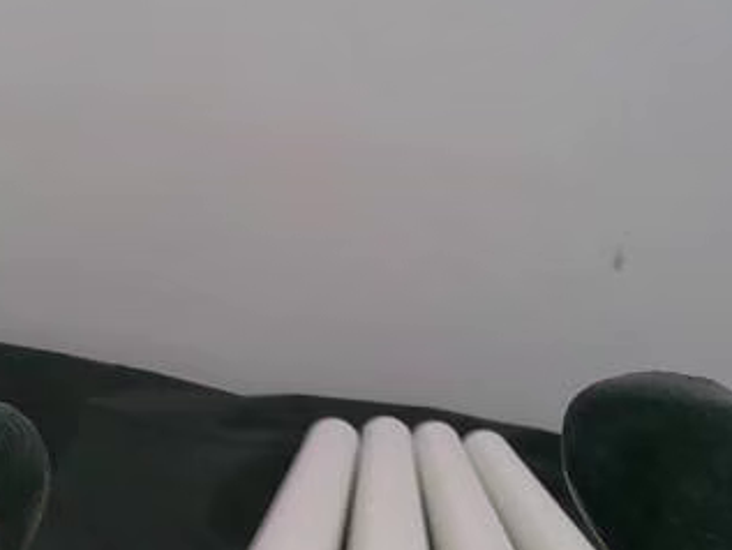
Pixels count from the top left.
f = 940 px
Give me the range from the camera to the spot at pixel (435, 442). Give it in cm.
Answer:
45.5 centimetres.
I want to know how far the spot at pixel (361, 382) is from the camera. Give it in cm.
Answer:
57.0 centimetres.
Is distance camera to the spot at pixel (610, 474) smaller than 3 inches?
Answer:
Nope.
